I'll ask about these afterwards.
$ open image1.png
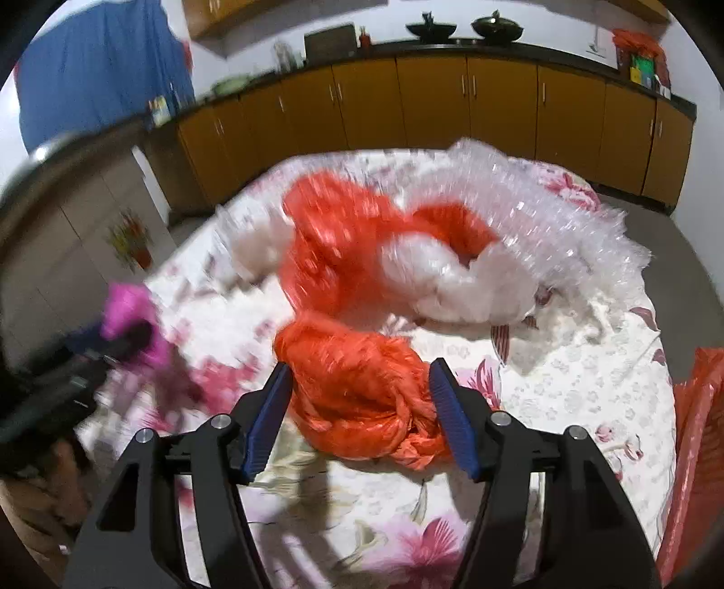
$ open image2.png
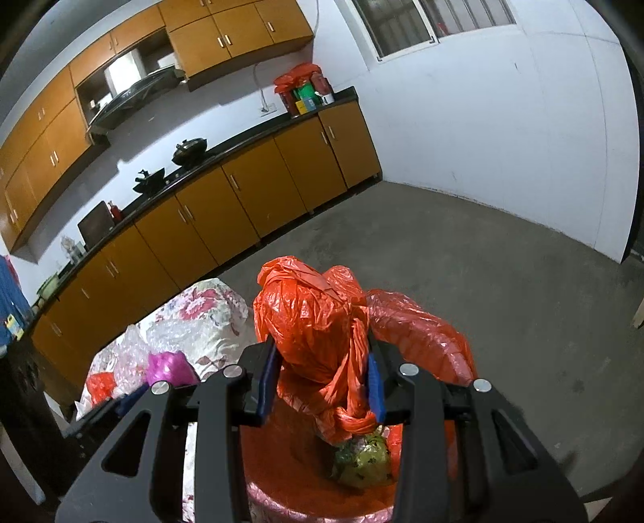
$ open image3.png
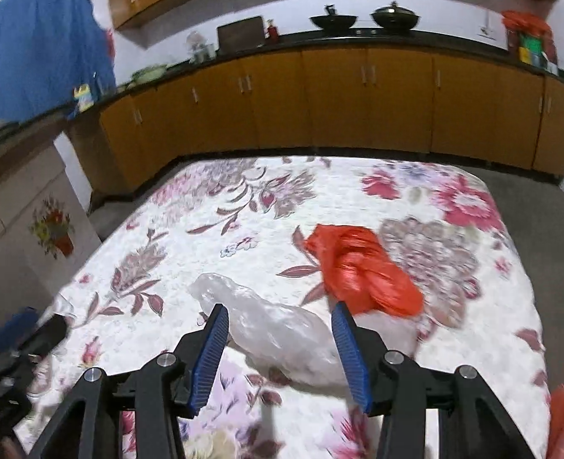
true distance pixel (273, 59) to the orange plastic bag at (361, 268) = 1518 mm
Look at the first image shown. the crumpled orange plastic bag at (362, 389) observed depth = 100 mm
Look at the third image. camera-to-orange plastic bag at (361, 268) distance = 166 mm
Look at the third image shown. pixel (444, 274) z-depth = 196 mm
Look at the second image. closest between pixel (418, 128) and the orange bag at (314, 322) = The orange bag at (314, 322)
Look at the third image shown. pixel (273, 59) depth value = 1286 mm
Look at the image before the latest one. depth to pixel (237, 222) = 1665 mm
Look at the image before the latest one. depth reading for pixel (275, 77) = 1781 mm
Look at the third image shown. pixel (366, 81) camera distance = 1220 mm
